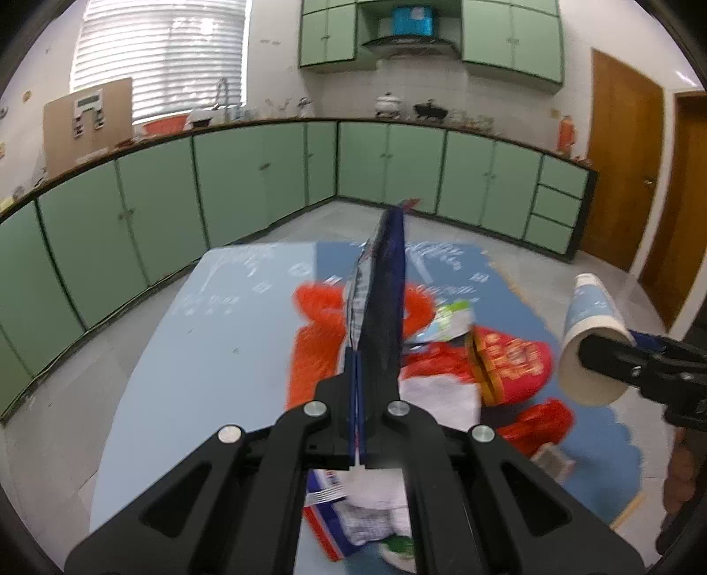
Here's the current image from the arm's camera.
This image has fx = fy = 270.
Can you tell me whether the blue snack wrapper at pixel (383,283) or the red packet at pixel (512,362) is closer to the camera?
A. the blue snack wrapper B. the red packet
A. the blue snack wrapper

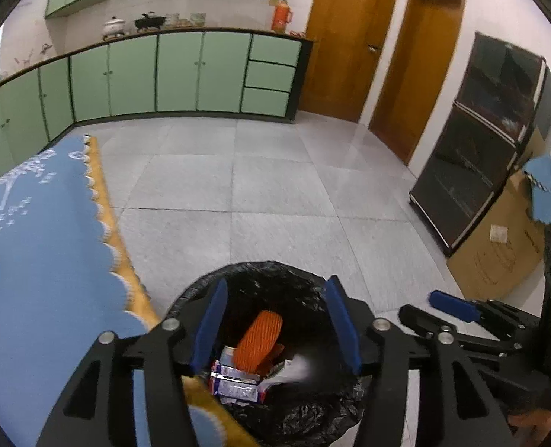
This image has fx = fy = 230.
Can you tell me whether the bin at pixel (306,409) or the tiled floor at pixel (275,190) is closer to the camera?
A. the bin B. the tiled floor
A. the bin

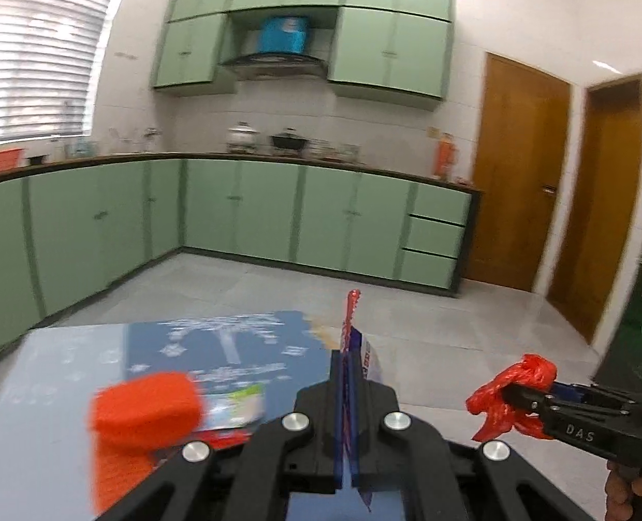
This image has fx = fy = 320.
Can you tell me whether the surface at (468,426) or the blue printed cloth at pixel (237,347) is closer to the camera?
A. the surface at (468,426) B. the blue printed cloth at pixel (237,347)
B. the blue printed cloth at pixel (237,347)

